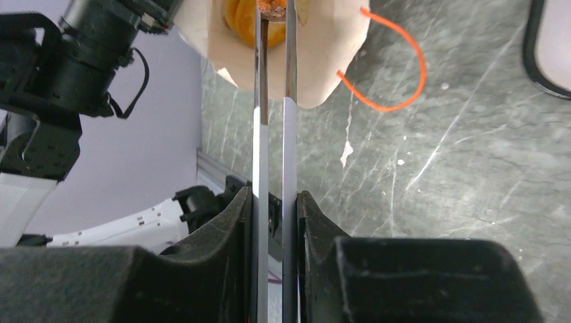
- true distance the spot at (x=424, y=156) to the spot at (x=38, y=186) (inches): 16.5
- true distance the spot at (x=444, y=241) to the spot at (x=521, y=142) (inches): 11.1
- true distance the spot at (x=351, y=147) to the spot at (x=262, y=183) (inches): 10.8
